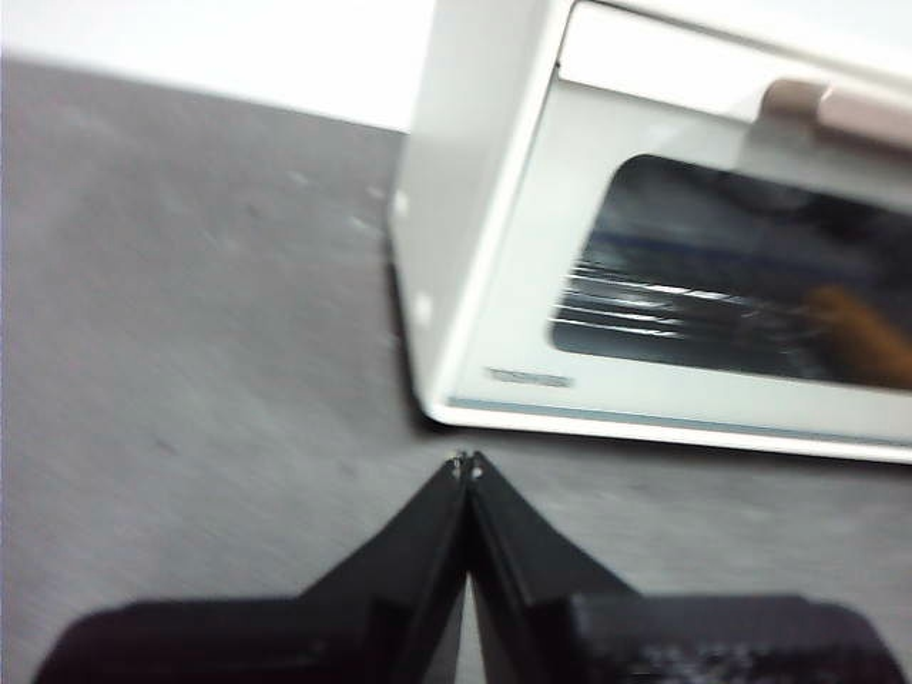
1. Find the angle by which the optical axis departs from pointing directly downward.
approx. 58°
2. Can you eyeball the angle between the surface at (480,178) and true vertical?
approx. 0°
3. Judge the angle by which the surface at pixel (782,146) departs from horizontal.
approx. 82°
